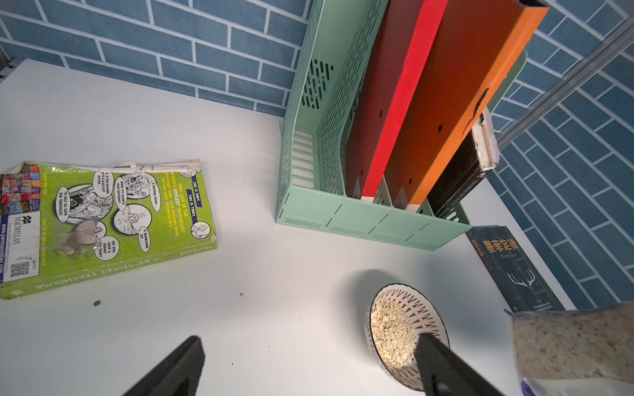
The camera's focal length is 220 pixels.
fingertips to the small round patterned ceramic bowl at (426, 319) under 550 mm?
yes
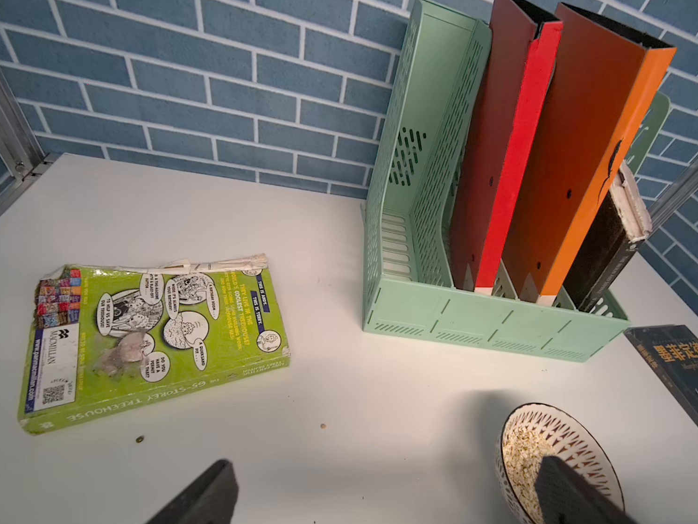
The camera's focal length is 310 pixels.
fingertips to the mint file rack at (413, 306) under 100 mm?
no
